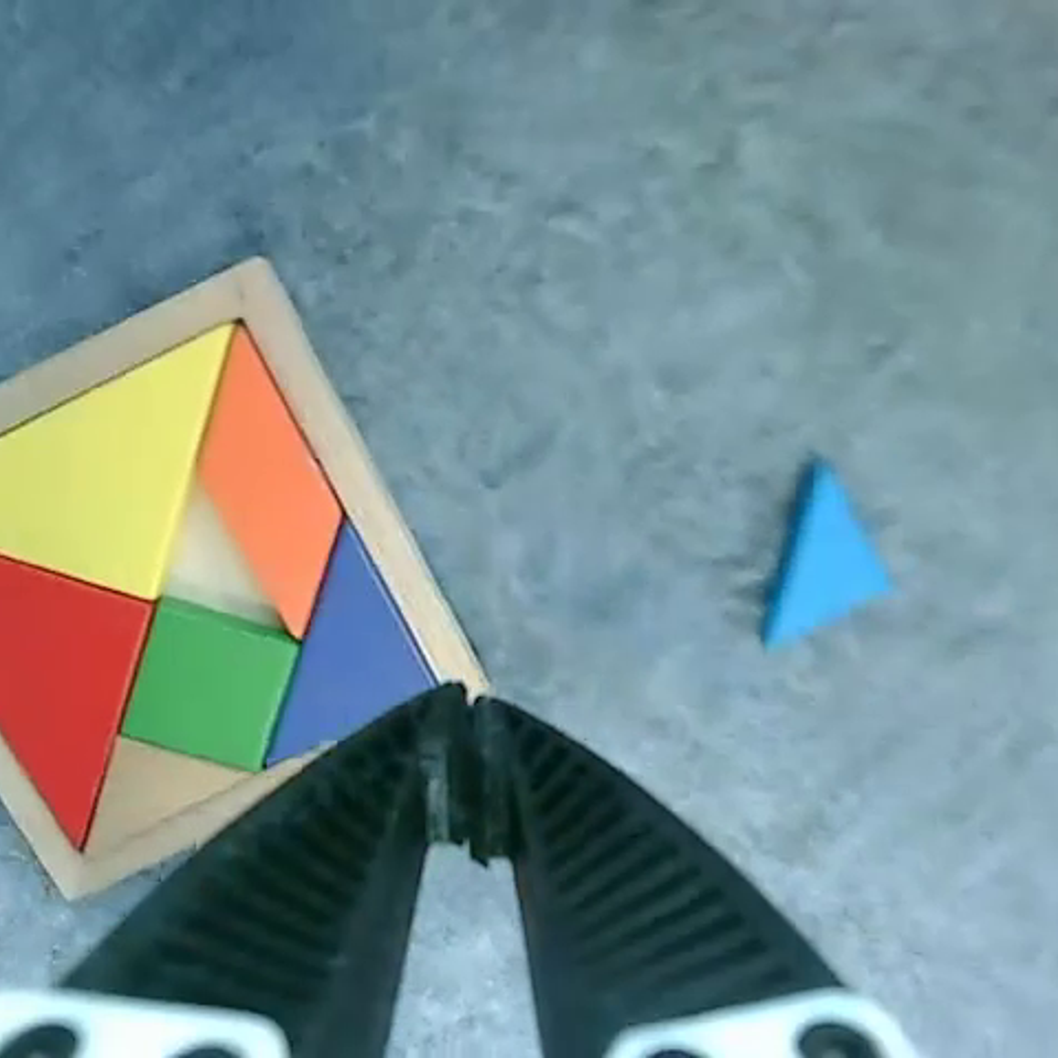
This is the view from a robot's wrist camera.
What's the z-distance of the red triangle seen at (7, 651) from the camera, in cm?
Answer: 23.9
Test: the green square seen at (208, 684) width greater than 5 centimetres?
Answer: No.
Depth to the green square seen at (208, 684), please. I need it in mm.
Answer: 243
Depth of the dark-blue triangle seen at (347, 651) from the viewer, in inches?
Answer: 9.6
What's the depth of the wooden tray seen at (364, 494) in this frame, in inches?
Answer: 9.3
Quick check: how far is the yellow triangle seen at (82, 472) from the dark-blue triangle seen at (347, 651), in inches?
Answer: 2.9
